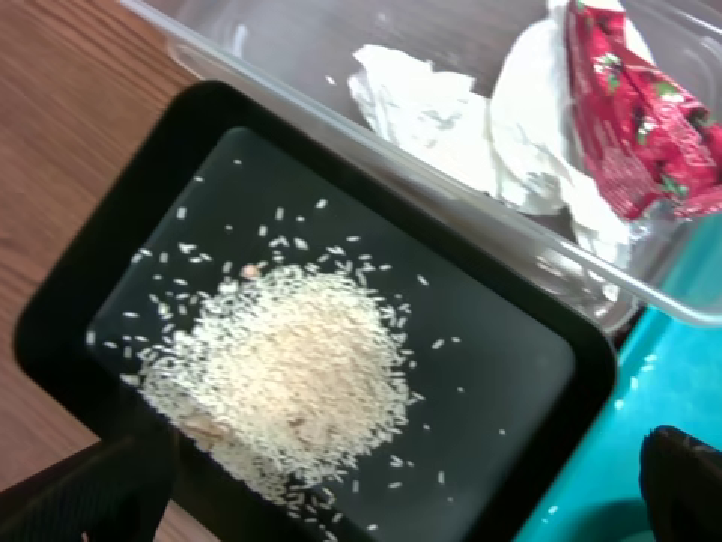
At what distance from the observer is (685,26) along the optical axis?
254 millimetres

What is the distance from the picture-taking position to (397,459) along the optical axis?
262 mm

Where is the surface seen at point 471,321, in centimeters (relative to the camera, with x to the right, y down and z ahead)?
(6.1, 2.7, 26.3)

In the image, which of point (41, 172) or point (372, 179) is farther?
point (41, 172)

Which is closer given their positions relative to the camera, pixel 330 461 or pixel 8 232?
pixel 330 461

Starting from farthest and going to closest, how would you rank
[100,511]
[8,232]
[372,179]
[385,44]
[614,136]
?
1. [8,232]
2. [385,44]
3. [372,179]
4. [614,136]
5. [100,511]

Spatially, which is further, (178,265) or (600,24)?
(178,265)

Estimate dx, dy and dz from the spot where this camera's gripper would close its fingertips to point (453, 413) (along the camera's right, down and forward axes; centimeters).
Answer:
(4.1, 4.3, 16.4)

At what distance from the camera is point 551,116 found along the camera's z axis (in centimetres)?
23.0

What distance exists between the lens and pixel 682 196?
18.7cm

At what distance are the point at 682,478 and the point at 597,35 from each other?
0.200 metres

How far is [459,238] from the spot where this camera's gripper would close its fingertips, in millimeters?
162

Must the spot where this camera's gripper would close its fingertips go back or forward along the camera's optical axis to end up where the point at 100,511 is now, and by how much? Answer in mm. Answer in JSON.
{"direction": "back", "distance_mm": 17}

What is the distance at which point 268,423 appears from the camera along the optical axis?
0.911ft

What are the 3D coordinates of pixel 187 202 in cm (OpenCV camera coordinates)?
(-10.5, -4.2, 31.1)

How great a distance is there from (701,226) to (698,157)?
0.203 feet

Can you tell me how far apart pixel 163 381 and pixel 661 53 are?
1.120ft

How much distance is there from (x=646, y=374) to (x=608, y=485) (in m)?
0.060

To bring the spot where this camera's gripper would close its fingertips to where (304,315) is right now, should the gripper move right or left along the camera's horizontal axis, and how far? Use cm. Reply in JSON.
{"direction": "left", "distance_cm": 4.0}

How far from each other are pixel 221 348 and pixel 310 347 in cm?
5.7

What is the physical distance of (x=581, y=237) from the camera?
8.42 inches

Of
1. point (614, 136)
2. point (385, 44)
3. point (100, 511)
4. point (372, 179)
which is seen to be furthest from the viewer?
point (385, 44)

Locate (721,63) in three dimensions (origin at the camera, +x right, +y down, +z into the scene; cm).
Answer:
(19.6, -11.3, 24.5)

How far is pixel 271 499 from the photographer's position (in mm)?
275

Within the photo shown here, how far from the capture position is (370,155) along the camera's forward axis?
195 mm

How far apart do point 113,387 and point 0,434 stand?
0.283ft

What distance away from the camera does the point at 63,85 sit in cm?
34.8
